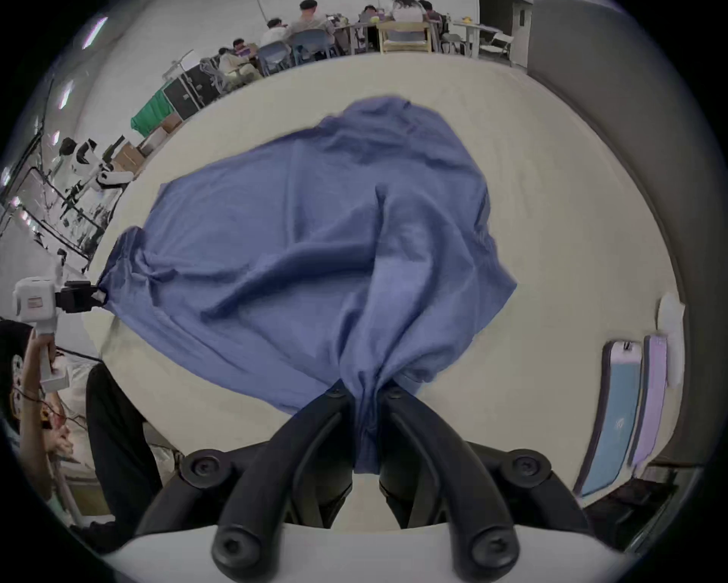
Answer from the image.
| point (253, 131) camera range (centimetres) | 34.8 |
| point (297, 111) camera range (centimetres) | 34.9 |
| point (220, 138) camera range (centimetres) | 38.9 |
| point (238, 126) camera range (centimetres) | 39.5 |
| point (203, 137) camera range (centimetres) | 45.3 |
